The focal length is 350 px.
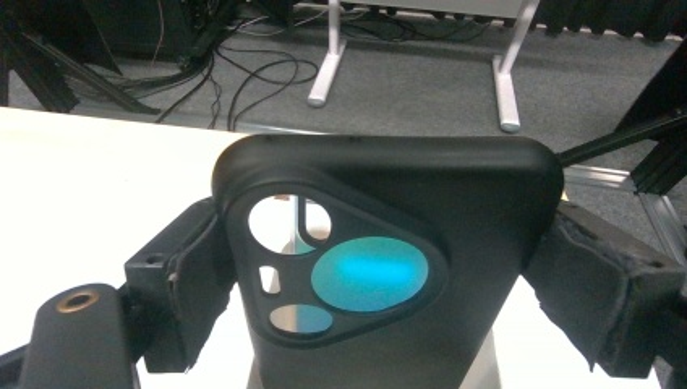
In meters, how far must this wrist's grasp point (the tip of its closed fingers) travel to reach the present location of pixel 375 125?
1.266

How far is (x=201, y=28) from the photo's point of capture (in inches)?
59.58

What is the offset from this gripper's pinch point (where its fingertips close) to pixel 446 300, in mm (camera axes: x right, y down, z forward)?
(18, 21, -23)

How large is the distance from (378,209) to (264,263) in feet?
0.099

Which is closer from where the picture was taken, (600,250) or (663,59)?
(600,250)

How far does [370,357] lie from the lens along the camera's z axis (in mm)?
102

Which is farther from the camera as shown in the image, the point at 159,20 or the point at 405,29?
the point at 405,29

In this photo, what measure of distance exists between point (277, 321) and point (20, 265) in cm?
27.3

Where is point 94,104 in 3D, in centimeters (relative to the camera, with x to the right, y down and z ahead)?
(-97.2, -35.0, 137.0)

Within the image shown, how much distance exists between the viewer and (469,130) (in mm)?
1338

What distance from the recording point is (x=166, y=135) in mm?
378

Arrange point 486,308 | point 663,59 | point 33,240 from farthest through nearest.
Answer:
point 663,59 → point 33,240 → point 486,308

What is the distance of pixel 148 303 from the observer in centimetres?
6.8

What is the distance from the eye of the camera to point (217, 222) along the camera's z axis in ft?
0.268

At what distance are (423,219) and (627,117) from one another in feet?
4.414

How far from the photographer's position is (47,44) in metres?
1.158

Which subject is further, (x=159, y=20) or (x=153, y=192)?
(x=159, y=20)

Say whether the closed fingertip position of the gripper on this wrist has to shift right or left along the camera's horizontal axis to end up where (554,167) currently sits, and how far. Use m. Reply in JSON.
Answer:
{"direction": "right", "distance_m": 0.036}

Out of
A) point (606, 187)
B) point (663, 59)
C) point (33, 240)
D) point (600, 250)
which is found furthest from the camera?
point (663, 59)

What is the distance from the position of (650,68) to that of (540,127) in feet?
2.522

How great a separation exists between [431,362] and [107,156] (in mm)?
375

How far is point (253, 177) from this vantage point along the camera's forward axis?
71mm

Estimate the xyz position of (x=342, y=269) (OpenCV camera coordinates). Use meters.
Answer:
(0.000, 0.018, 0.084)

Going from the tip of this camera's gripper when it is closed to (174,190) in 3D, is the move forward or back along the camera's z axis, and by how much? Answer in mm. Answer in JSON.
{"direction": "forward", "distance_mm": 192}

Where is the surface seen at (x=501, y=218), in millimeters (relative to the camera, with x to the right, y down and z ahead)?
(35, 5, 77)

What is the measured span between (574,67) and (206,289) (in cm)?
198.6

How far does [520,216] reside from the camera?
0.254 ft
